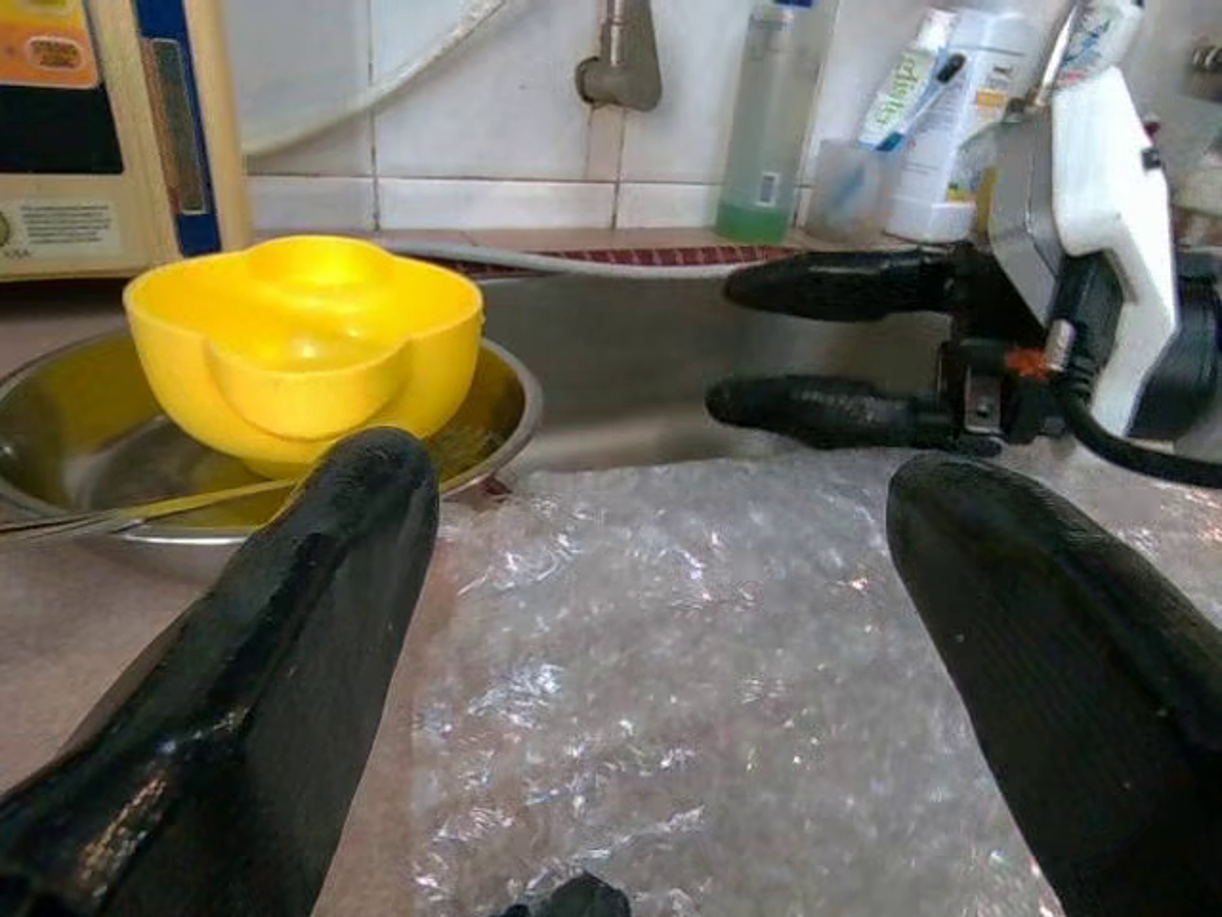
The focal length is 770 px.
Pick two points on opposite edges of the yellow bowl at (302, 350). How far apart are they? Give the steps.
Physical size ≈ 10.1 cm
Edge pixels: (151, 386), (482, 309)
Size in pixels = √((482 − 151)² + (386 − 309)²) = 340 px
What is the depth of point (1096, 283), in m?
0.173
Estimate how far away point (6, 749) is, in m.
0.161
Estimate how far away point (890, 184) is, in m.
0.656
